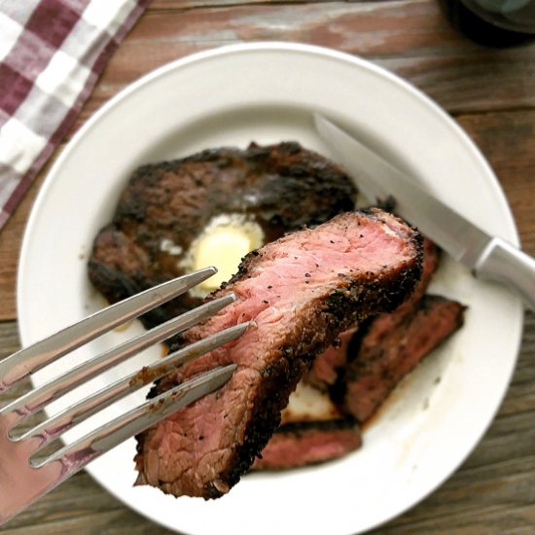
the fork tine at (124, 386) end-to-end length	0.053 m.
the fork tine at (124, 386) grasp width	0.003 m.
the steak slice at (276, 342) real width	0.025 m.
the steak slice at (276, 342) measured length	0.075 m.
